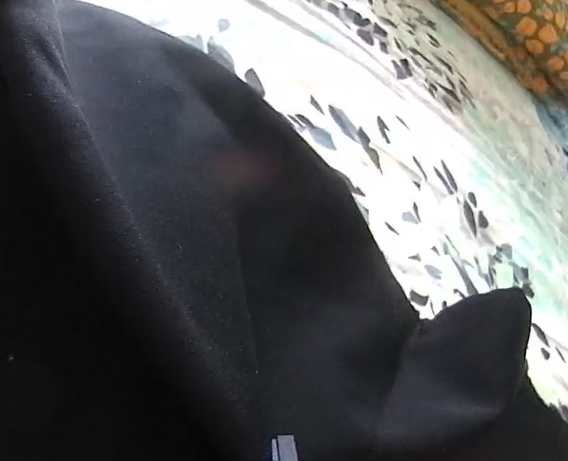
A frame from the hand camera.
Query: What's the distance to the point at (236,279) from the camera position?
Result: 154 millimeters
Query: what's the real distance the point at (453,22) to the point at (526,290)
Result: 793 millimeters
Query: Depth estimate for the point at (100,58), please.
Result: 170 millimeters
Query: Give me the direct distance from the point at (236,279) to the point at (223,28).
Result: 242 millimeters
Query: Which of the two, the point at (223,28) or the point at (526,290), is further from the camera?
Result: the point at (526,290)
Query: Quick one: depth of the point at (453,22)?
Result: 970 millimeters
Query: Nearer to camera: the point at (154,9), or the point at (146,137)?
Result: the point at (146,137)
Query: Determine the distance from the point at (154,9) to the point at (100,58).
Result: 146 millimeters
